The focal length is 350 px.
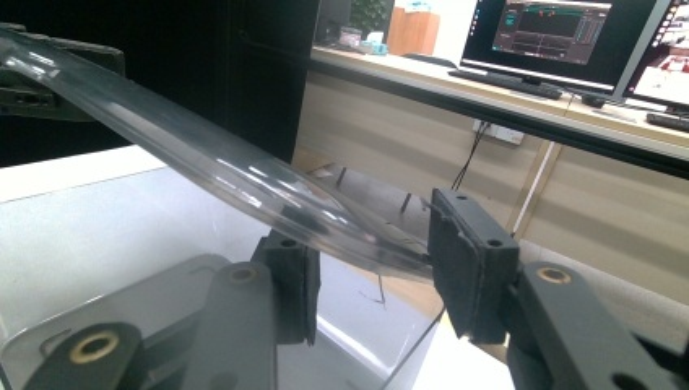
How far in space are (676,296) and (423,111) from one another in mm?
1030

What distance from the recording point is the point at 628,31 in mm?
1225

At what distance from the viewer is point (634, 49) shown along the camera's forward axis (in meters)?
1.225

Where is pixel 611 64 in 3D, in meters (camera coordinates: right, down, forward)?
(0.982, -0.479, 1.277)

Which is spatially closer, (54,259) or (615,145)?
(54,259)

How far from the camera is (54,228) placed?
9.09 inches

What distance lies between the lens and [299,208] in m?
0.083

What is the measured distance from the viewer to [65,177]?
0.429 meters

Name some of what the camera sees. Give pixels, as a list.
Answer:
- lid [203,153]

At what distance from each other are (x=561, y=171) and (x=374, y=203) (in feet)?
3.118

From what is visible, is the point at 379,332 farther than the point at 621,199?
No

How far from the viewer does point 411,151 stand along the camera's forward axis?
1.482 m

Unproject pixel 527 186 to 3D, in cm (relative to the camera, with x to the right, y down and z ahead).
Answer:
(66.5, -3.3, 126.6)

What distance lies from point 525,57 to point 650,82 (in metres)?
0.428

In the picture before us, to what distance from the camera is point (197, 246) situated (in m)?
0.333

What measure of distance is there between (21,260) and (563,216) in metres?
1.416

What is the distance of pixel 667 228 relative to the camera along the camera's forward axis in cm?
107.3
